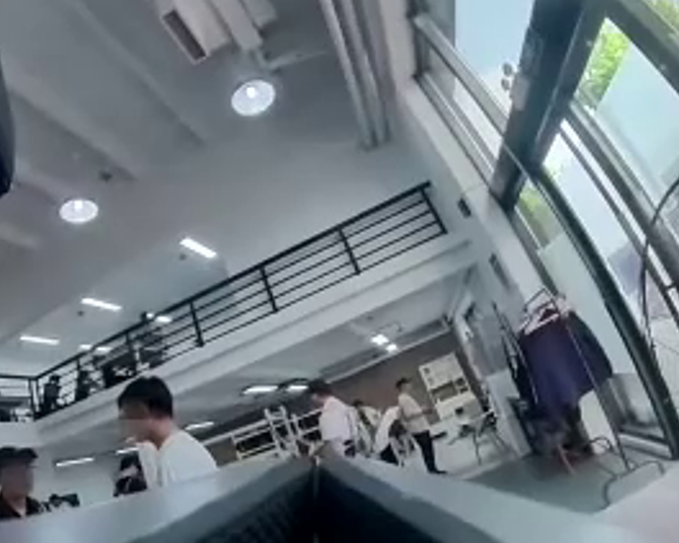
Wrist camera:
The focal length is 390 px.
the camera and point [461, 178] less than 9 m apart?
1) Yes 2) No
1

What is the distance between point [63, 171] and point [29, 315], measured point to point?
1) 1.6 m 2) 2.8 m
2

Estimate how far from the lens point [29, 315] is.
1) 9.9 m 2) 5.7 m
2

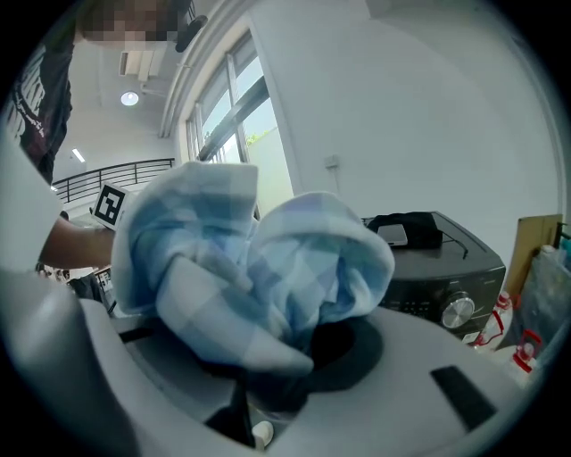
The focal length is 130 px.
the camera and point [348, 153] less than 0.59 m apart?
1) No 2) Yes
1

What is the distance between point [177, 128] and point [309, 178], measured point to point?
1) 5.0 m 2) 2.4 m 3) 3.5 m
1

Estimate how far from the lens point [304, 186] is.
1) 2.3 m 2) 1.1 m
2

